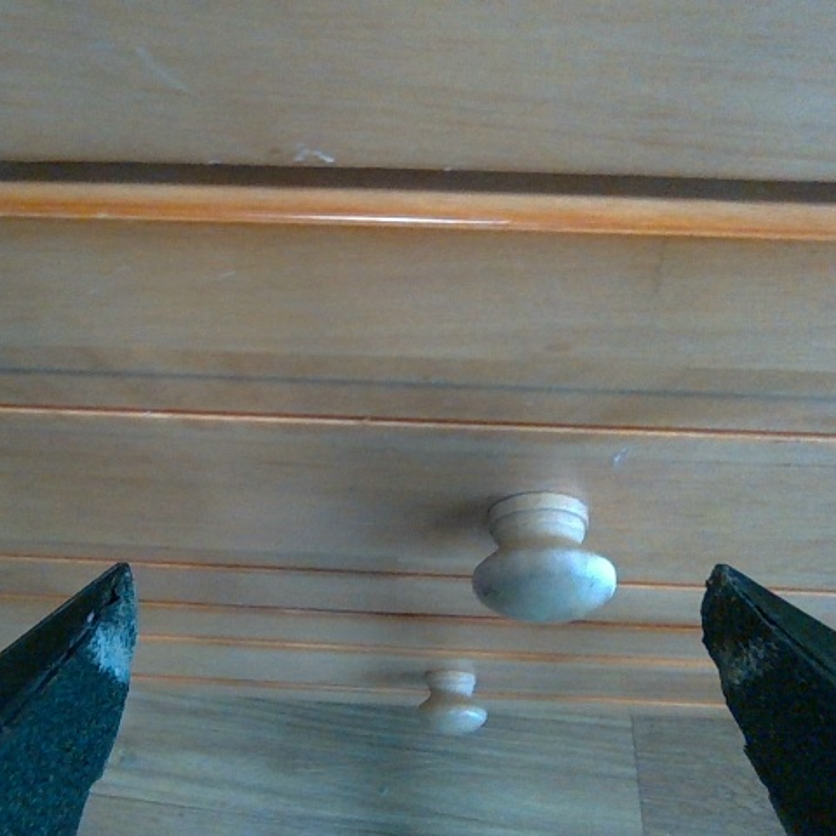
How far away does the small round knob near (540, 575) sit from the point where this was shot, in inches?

It's 4.5 inches away.

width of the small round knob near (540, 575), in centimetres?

I'd put it at 1.9 centimetres.

